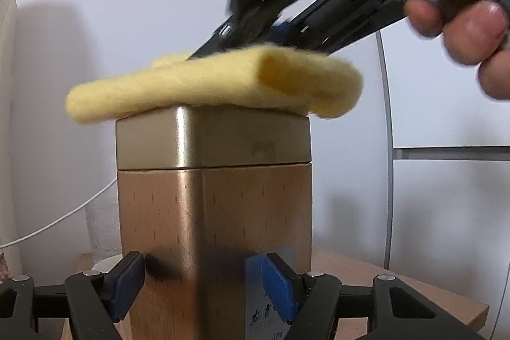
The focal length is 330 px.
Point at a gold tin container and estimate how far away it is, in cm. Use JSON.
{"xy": [215, 184], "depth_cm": 12.7}
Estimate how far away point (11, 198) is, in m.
0.540
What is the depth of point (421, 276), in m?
0.644
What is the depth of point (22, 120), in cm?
55.8
